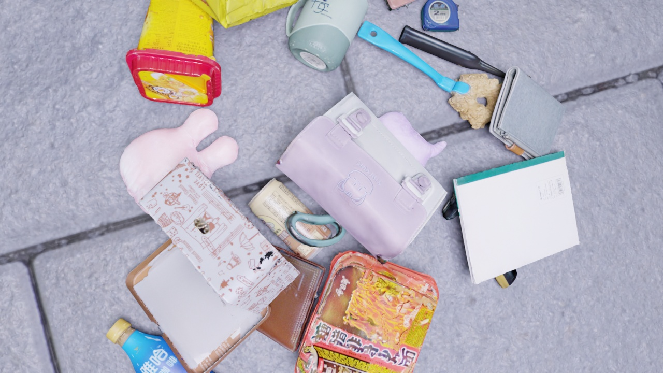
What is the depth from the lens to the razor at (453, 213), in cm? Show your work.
Edge pixels: (446, 202), (511, 284)
Actual size parallel to the image plane: about 15.4 cm
Size in the image = sqrt((511 - 446)^2 + (284 - 202)^2) = 105 px
Focal length: about 480 px
Distance from the camera = focal length * actual size / size in the image = 480 * 15.4 / 105 = 70.4 cm
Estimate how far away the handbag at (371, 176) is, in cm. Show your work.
Edge pixels: (308, 123), (419, 233)
Actual size parallel to the image plane: about 20.9 cm
Size in the image = sqrt((419 - 308)^2 + (233 - 123)^2) = 156 px
Distance from the camera = focal length * actual size / size in the image = 480 * 20.9 / 156 = 64.3 cm
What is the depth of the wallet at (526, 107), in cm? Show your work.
Edge pixels: (537, 83), (514, 152)
Actual size parallel to the image plane: about 10.8 cm
Size in the image = sqrt((537 - 514)^2 + (152 - 83)^2) = 73 px
Distance from the camera = focal length * actual size / size in the image = 480 * 10.8 / 73 = 71.0 cm
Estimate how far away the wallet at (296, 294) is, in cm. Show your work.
Edge pixels: (301, 257), (271, 339)
Actual size parallel to the image plane: about 11.9 cm
Size in the image = sqrt((301 - 271)^2 + (339 - 257)^2) = 87 px
Distance from the camera = focal length * actual size / size in the image = 480 * 11.9 / 87 = 65.7 cm
